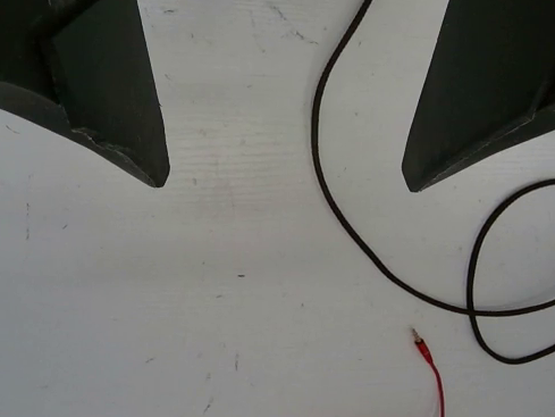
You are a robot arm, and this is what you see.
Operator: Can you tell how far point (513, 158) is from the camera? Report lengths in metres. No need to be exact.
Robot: 0.32 meters
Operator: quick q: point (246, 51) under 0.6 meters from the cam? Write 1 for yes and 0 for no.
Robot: 1
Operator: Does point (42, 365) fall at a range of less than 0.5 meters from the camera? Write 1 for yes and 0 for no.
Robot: 1
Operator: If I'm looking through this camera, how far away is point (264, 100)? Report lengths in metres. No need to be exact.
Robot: 0.28 meters
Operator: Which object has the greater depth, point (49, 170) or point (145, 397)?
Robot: Point (145, 397)
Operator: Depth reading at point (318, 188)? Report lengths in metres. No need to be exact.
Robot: 0.30 meters
